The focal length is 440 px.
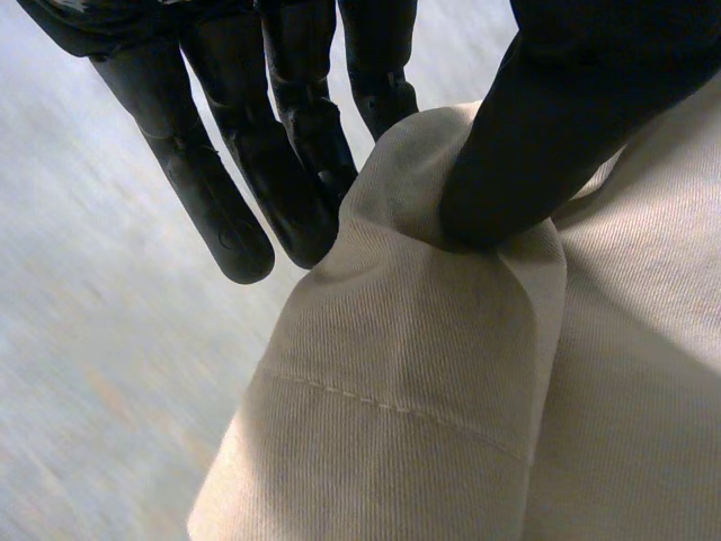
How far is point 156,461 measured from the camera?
623 millimetres

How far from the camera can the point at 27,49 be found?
2.443 feet

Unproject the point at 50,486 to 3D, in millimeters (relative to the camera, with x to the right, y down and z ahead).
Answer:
(-425, 290, 598)

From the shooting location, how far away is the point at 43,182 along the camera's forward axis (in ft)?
2.281

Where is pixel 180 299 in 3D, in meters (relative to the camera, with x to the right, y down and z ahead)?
(-0.281, 0.039, 0.687)

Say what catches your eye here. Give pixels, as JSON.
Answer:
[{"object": "shorts", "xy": [452, 362]}]

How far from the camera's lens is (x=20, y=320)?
64.0 centimetres

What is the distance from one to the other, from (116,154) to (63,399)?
39.1 centimetres

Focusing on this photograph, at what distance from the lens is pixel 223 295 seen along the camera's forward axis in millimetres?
700

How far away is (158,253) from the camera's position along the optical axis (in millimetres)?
700

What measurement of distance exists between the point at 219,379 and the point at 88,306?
226 mm

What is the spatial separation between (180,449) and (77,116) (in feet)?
1.859

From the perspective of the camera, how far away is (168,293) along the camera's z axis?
27.03 inches

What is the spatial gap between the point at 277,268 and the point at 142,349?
236mm

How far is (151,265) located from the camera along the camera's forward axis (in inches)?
27.26
